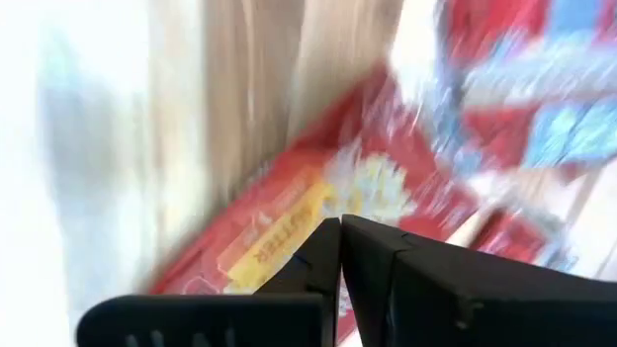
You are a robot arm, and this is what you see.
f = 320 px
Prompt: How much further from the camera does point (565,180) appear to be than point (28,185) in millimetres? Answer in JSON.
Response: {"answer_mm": 89}

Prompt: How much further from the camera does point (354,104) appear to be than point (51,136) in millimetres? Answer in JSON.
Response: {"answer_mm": 30}

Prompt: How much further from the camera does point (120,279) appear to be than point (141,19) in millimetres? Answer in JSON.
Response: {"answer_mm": 23}

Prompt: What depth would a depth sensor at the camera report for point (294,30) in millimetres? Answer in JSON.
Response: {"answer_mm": 124}

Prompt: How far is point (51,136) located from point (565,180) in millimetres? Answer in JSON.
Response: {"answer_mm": 266}

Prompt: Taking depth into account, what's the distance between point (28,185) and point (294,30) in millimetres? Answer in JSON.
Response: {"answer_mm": 110}

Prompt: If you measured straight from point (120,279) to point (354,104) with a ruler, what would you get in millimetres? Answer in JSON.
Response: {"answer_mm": 122}

